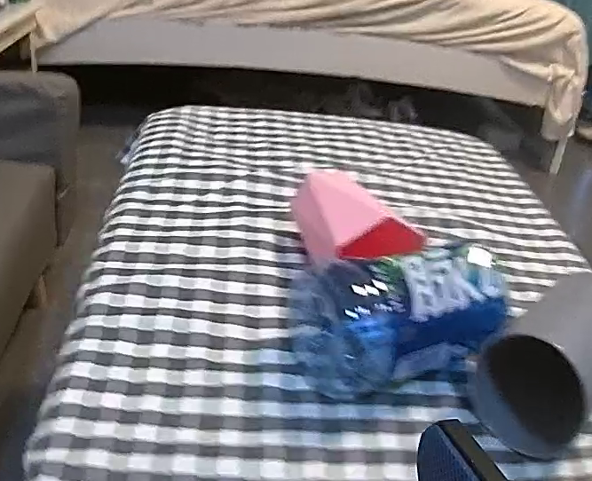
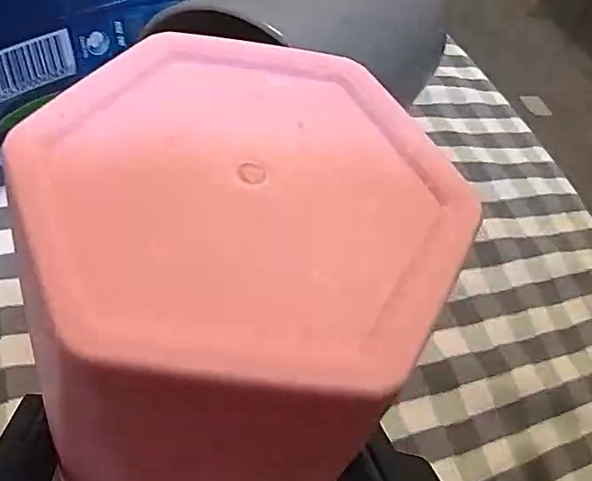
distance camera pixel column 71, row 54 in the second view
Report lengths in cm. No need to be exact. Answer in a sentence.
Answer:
I'd estimate 15 centimetres.
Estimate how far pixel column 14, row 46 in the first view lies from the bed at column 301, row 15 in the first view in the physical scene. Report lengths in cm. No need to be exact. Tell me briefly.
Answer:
Roughly 84 centimetres.
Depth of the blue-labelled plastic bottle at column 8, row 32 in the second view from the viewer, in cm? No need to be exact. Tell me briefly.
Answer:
About 13 centimetres.
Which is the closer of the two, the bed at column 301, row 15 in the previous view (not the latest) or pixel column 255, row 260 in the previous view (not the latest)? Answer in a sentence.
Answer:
Pixel column 255, row 260 in the previous view (not the latest) is in front.
